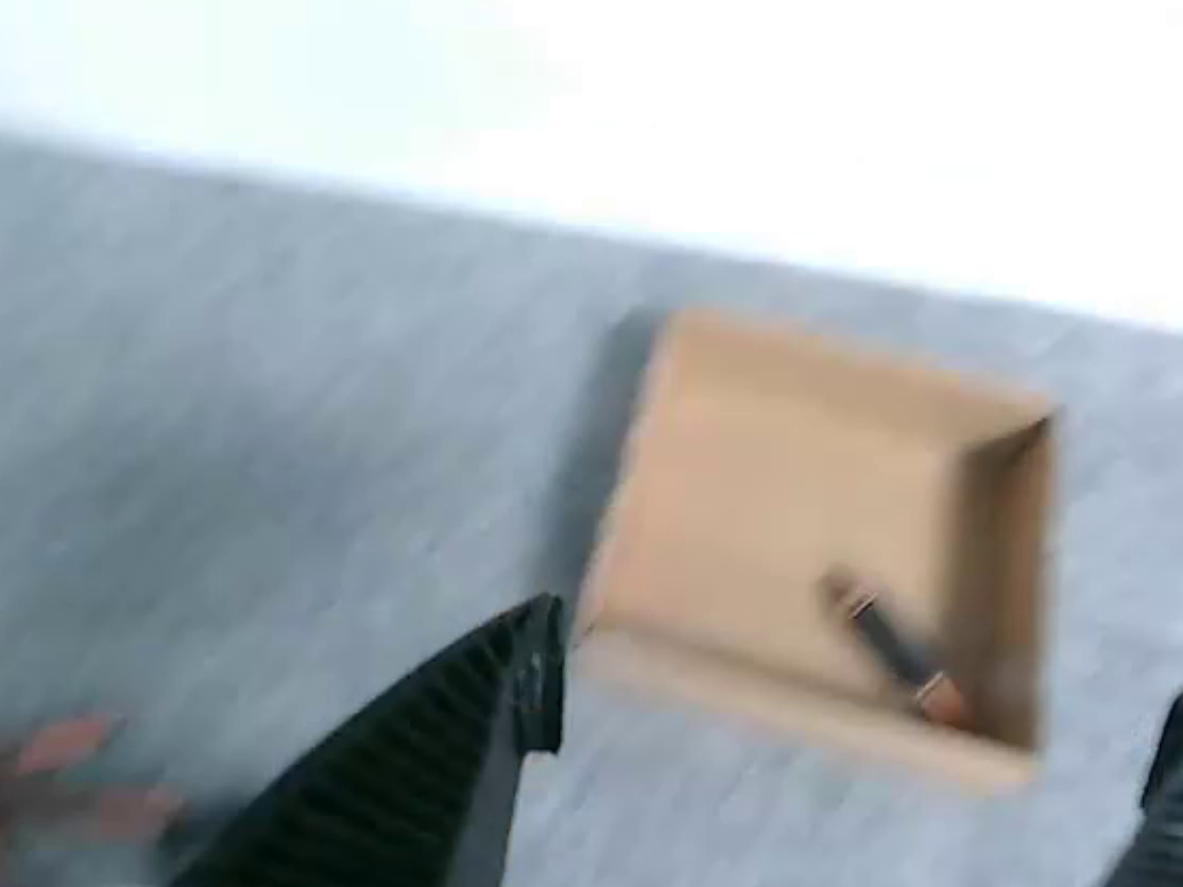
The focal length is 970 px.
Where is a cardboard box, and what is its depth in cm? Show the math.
Pixel: (791, 454)
Opposite edges: (793, 730), (900, 361)
Span in pixels = √((900 − 793)² + (730 − 361)²) = 384 px
Real span ≈ 15.1 cm
Depth = focal length × real span ÷ span in pixels = 970 × 15.1 ÷ 384 = 38.1 cm
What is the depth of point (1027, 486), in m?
0.380
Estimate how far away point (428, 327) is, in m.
0.437
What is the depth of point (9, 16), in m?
0.411
